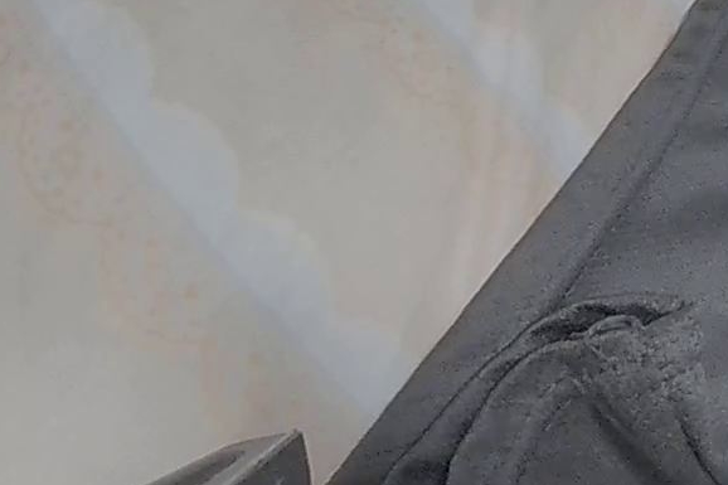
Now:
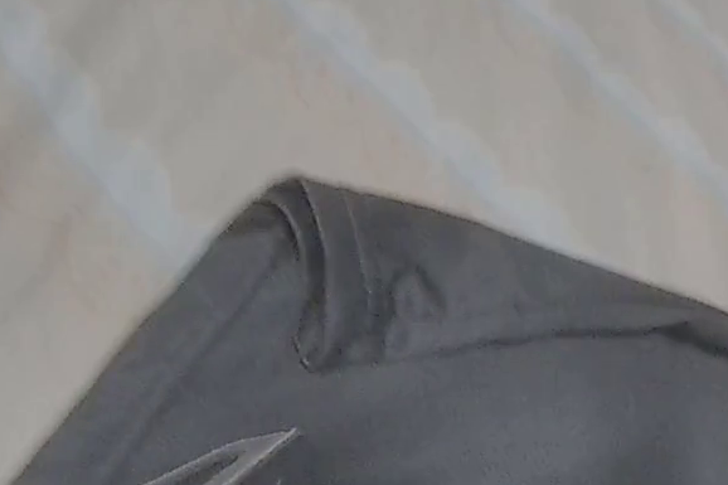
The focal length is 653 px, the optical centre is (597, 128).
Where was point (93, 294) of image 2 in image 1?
[635, 10]
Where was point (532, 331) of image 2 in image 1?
out of view
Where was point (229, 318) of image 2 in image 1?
[720, 39]
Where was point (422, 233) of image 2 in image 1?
out of view
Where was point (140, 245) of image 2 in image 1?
out of view
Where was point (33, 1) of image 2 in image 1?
out of view
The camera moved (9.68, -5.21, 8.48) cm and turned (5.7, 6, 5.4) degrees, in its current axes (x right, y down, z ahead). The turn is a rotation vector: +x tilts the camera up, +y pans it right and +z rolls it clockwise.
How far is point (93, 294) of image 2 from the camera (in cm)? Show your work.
Same point in image 1: (635, 10)
Lens distortion: too large to triangulate
Estimated depth ~ 11.7 cm
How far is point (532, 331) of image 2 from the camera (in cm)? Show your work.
Same point in image 1: out of view, so can't triangulate
Estimated depth ~ 16.6 cm
